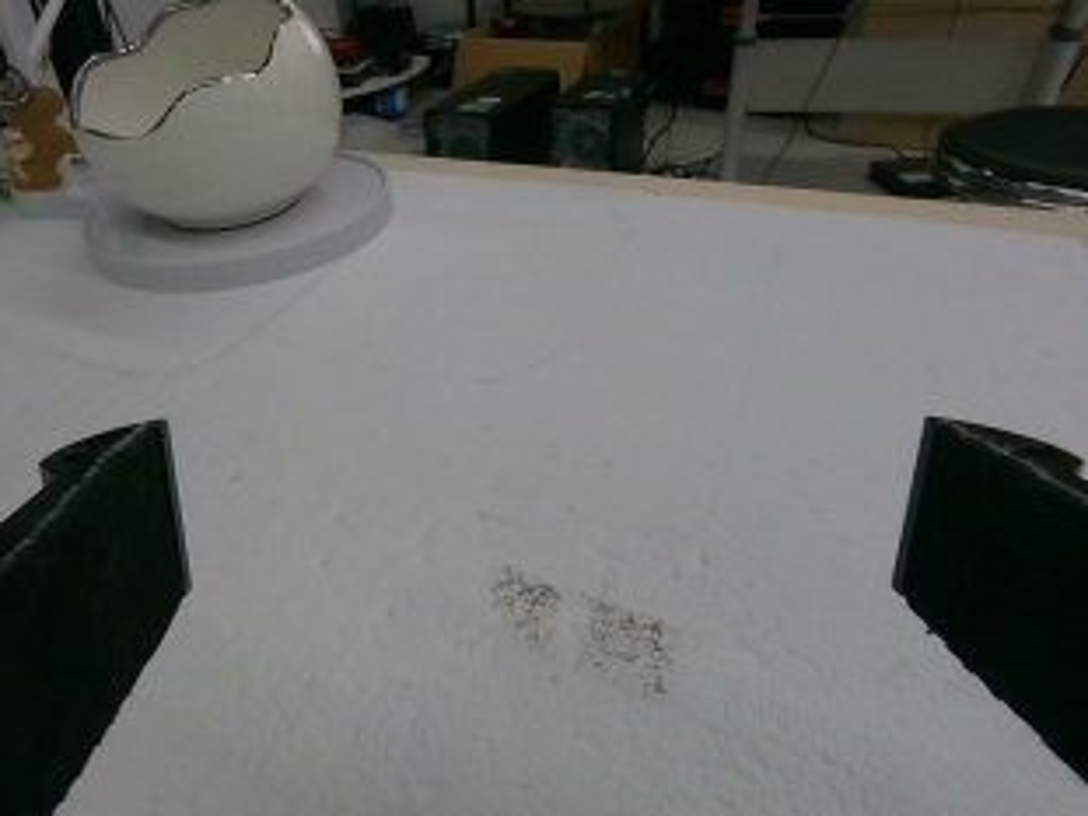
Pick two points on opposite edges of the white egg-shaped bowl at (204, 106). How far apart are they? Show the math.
Real span: about 13.4 cm
Edge pixels: (71, 113), (337, 113)
Span in pixels = 337 - 71 = 266 px
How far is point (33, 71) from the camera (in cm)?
44.3
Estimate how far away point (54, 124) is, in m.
0.459
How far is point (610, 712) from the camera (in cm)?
17.7
